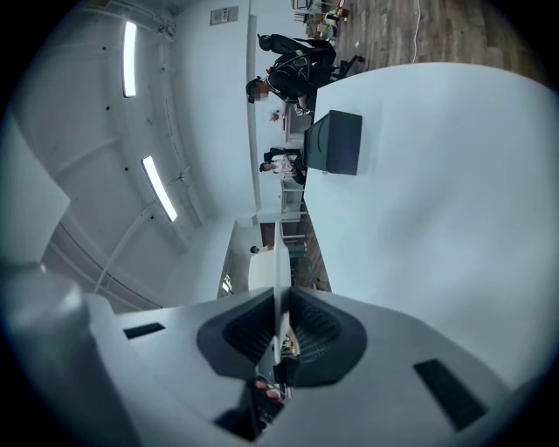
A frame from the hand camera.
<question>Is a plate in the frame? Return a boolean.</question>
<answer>False</answer>
<question>is point (x=222, y=248) closer than 190 cm to the camera
Return a boolean.</question>
<answer>False</answer>
<question>The black box is it farther from camera than point (x=223, y=190)? Return a boolean. It may not be in the frame, in which case answer 'n/a'.</question>
<answer>False.</answer>
<question>Depth reading at point (x=224, y=201)? Answer in cm.</question>
<answer>Approx. 332.2 cm.</answer>
